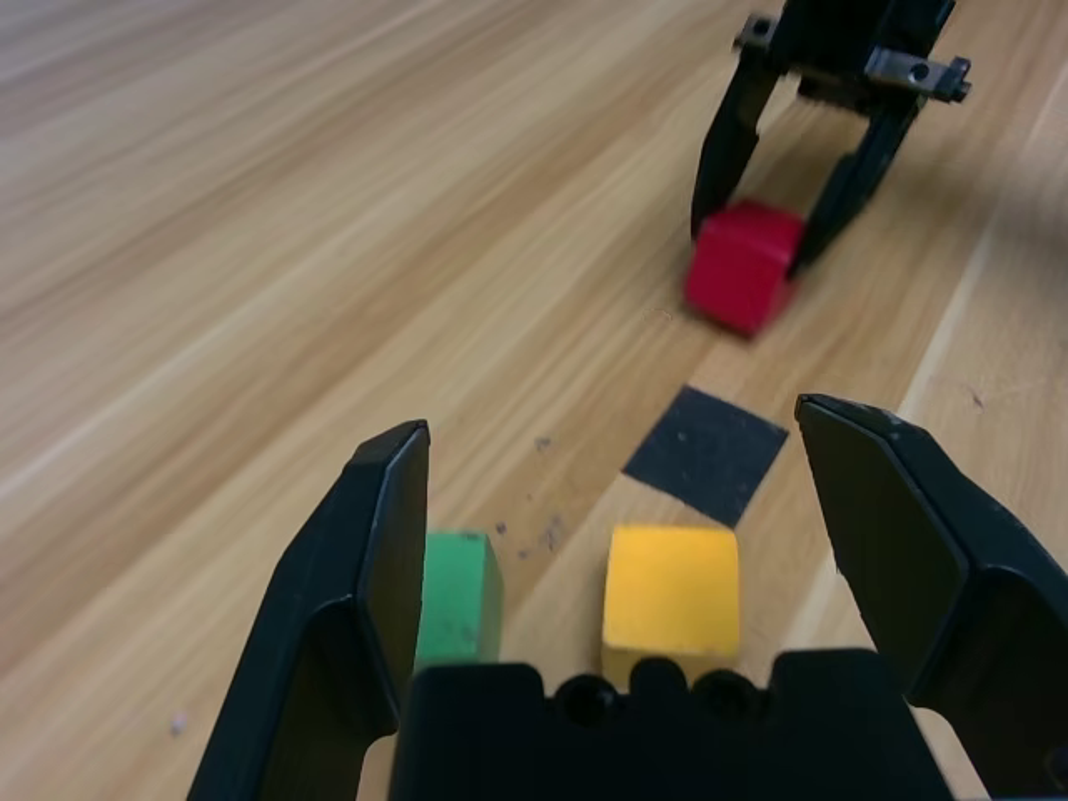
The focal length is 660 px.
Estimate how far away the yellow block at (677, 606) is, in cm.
18.8
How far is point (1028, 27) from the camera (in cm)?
46.4
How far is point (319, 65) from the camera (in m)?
0.49
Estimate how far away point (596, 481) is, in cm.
26.3
